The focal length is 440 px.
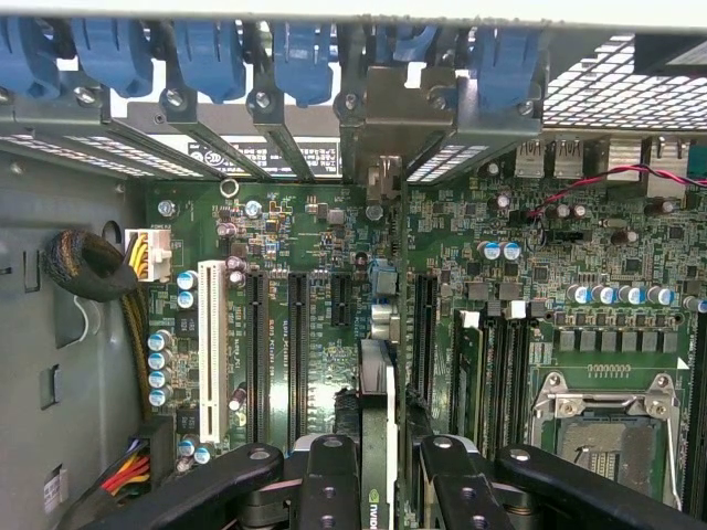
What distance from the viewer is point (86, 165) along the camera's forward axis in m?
0.16

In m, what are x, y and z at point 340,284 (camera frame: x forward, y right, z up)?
(0.210, -0.006, -0.007)

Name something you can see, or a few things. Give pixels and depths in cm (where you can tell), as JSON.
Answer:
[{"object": "gpu", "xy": [375, 388]}, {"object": "silver processor socket", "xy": [608, 425], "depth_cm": 21.8}]

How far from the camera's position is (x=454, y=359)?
0.705 feet

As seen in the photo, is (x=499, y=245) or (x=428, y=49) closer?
(x=428, y=49)

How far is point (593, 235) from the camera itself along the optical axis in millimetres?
212

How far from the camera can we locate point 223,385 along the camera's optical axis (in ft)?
0.69

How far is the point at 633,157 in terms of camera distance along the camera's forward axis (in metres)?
0.18

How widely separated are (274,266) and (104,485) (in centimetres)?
11.4

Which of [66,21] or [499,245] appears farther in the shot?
[499,245]

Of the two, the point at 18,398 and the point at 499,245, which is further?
the point at 499,245

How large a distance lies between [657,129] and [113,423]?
26.3cm

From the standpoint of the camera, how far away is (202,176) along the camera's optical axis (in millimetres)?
195

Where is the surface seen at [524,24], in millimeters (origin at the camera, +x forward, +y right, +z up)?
(60, 24, 34)

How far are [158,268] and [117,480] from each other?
0.09 metres

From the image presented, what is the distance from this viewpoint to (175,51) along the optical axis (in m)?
0.10

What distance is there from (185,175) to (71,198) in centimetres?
4.5

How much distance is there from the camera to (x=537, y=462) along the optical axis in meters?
0.10
